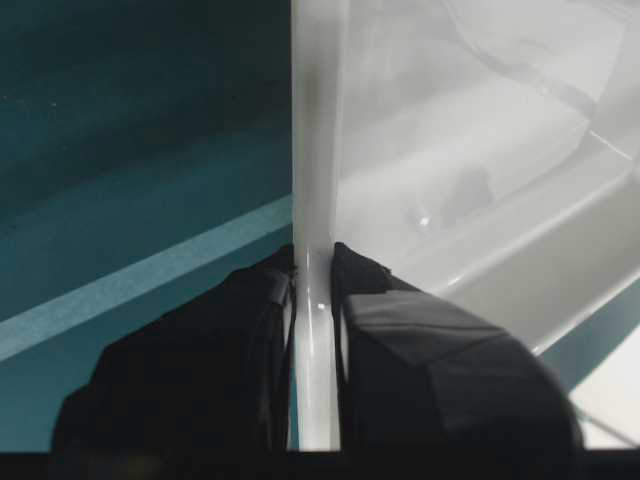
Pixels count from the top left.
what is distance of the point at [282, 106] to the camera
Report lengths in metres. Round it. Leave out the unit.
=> 0.20
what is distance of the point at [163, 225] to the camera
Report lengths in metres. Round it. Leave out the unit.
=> 0.20
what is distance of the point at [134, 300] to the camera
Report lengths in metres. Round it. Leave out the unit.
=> 0.20
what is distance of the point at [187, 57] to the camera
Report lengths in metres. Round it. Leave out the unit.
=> 0.18
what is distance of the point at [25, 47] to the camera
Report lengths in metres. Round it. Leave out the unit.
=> 0.15
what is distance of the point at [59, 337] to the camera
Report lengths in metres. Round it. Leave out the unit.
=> 0.19
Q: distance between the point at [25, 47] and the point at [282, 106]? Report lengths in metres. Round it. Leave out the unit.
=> 0.08
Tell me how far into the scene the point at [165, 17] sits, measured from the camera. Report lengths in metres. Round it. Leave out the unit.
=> 0.17
